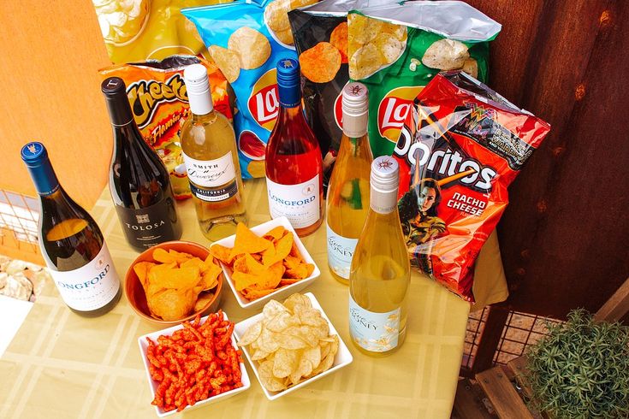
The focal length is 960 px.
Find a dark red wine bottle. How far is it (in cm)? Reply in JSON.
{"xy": [139, 178], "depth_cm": 145.3}
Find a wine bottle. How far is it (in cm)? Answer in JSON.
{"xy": [348, 183], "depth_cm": 145.6}
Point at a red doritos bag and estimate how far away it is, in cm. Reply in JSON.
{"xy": [459, 174], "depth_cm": 136.8}
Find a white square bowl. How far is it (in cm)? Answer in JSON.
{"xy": [335, 366], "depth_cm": 130.1}
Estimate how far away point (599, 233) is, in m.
1.703
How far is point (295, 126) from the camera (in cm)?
145.1
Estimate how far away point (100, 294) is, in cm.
139.7
